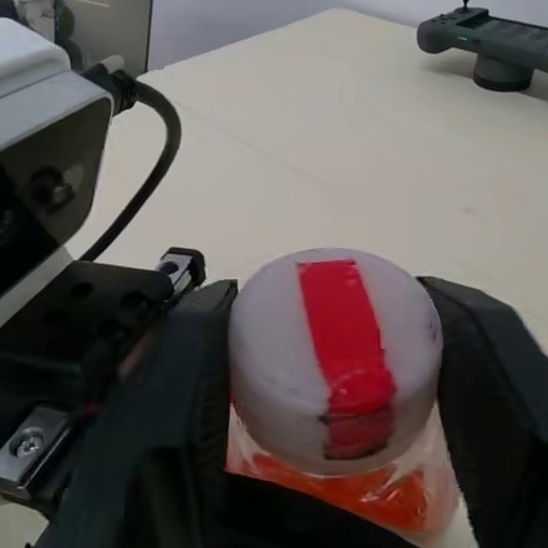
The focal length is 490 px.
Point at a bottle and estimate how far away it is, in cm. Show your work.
Position in the image: (335, 330)
Opposite edges: (233, 391), (435, 395)
Size in the image = √((435 - 233)² + (395 - 391)²) = 202 px
Real size ≈ 3.3 cm
Depth = focal length × real size / size in the image = 490 × 3.3 / 202 = 8.0 cm
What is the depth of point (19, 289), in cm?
11.9
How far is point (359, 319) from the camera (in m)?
0.08
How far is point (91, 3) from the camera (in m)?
0.96
